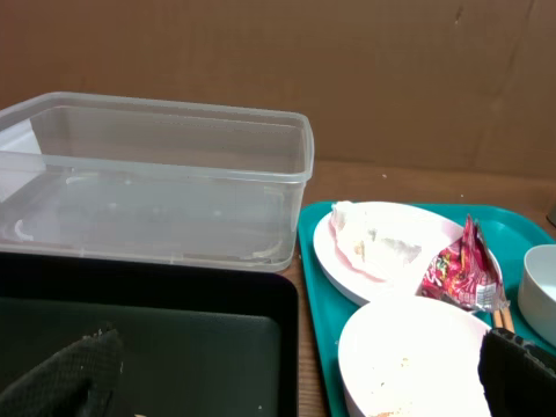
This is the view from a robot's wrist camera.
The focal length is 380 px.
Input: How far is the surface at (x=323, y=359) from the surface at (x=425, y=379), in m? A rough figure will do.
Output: ~0.07 m.
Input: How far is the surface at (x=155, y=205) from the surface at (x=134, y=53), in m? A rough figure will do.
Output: ~0.30 m.
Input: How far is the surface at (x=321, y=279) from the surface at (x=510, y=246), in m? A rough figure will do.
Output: ~0.24 m.
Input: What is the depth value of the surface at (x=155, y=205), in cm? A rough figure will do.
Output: ~34 cm.
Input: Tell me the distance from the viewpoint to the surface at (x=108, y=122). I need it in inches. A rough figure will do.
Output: ~19 in.
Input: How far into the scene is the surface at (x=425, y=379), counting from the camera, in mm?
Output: ~258 mm.
